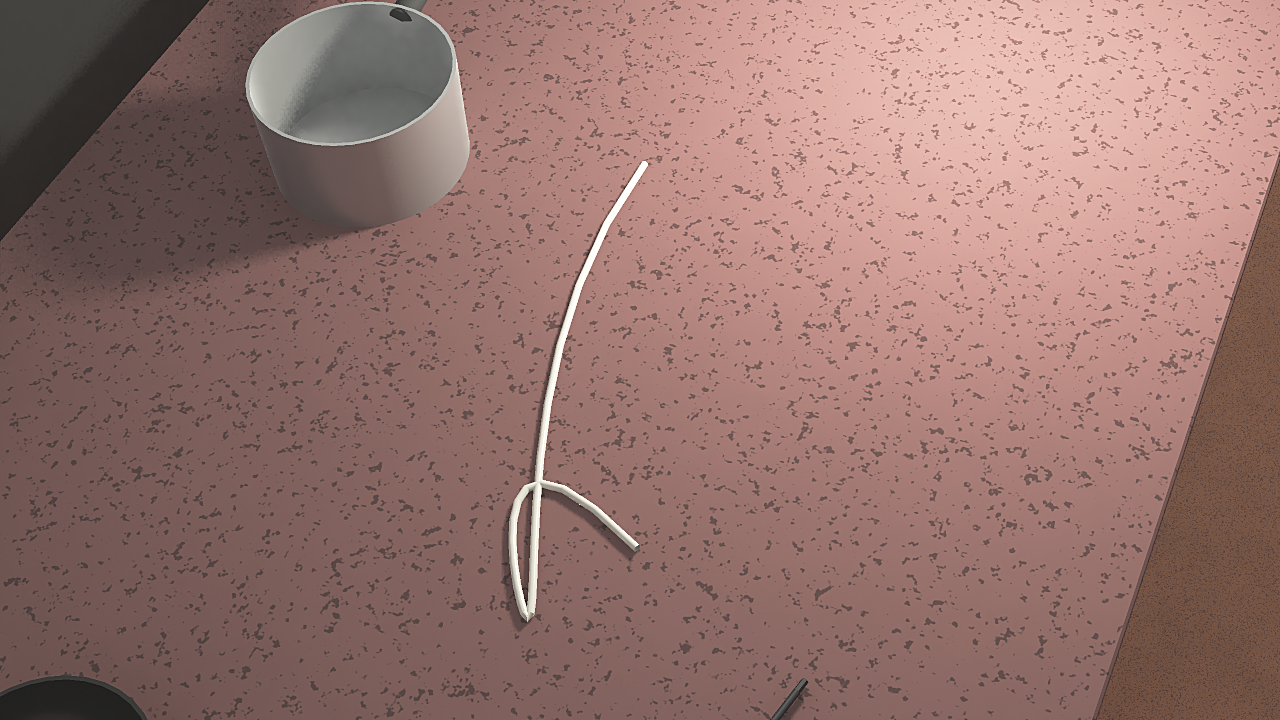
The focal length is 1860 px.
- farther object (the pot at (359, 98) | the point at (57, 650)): the pot at (359, 98)
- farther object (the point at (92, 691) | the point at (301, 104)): the point at (301, 104)
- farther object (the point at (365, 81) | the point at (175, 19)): the point at (175, 19)
